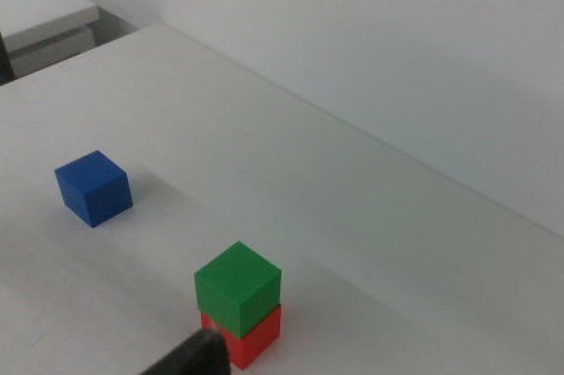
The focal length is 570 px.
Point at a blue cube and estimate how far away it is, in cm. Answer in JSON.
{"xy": [94, 188], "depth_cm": 56.8}
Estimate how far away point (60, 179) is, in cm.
57.3
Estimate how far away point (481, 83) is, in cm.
66.3
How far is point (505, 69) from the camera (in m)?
0.639
